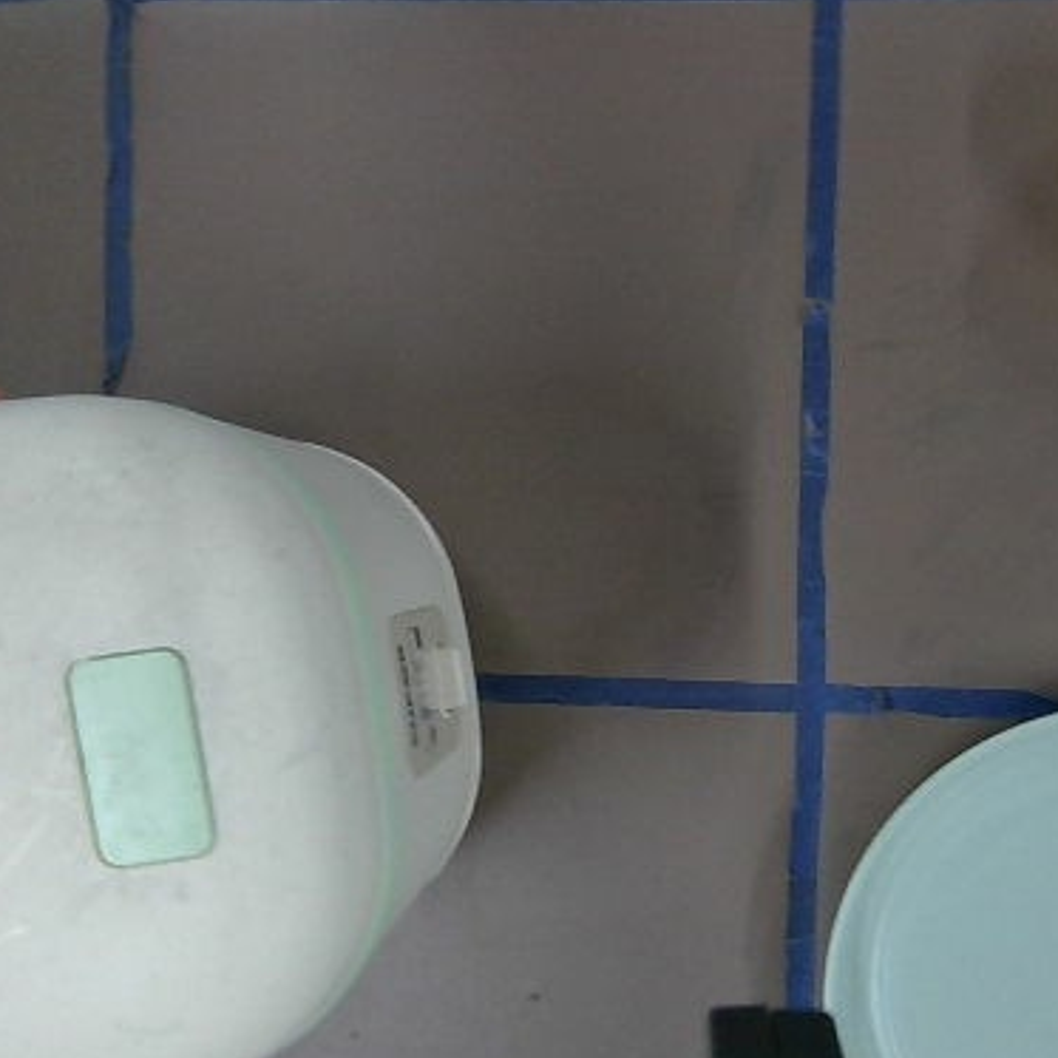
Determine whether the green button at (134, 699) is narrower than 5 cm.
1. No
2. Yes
2. Yes
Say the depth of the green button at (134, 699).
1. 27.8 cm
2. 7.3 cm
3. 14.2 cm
1. 27.8 cm
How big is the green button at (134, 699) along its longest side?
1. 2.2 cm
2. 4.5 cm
2. 4.5 cm
